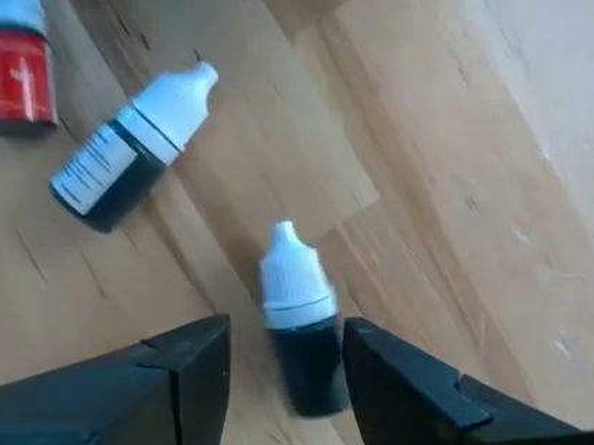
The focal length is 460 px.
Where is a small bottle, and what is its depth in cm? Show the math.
Pixel: (116, 167)
Edges: (74, 213), (212, 66)
Apparent size = √((212 - 74)² + (213 - 66)²) = 202 px
True size ≈ 4.8 cm
Depth = focal length × true size / apparent size = 460 × 4.8 / 202 = 10.9 cm
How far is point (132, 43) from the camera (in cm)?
12.1
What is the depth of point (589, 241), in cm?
12.6
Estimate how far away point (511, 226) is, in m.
0.125
